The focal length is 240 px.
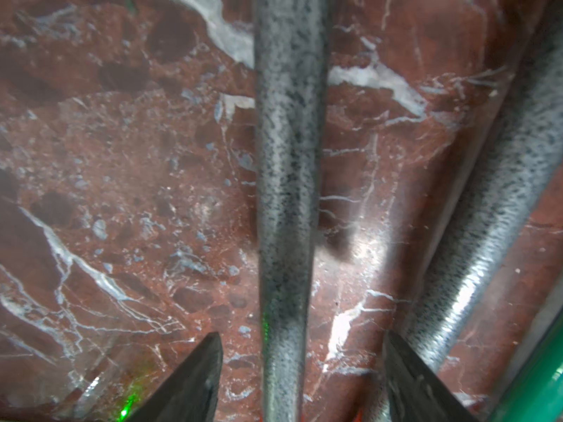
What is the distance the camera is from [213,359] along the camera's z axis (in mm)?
90

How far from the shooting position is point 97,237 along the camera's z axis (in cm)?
11.3

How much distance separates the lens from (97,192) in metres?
0.105

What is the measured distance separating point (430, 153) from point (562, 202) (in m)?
0.075

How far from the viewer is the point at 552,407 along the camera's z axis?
0.121 metres

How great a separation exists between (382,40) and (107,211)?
127mm

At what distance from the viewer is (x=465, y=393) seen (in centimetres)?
15.6

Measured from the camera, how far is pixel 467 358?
142mm

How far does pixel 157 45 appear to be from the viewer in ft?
0.278

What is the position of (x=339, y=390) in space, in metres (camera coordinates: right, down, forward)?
(0.039, 0.110, 0.153)

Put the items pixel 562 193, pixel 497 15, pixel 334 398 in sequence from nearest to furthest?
pixel 497 15 → pixel 562 193 → pixel 334 398

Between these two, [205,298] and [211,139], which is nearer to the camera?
[211,139]

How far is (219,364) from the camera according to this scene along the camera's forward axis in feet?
0.317

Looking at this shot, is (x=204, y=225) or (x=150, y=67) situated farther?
(x=204, y=225)

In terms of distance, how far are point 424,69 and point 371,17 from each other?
0.027 metres

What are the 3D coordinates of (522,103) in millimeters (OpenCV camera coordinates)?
(80, -33, 71)

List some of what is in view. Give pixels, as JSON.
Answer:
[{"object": "speckled grey shaft", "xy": [288, 183]}]

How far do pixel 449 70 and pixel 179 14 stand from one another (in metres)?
0.097
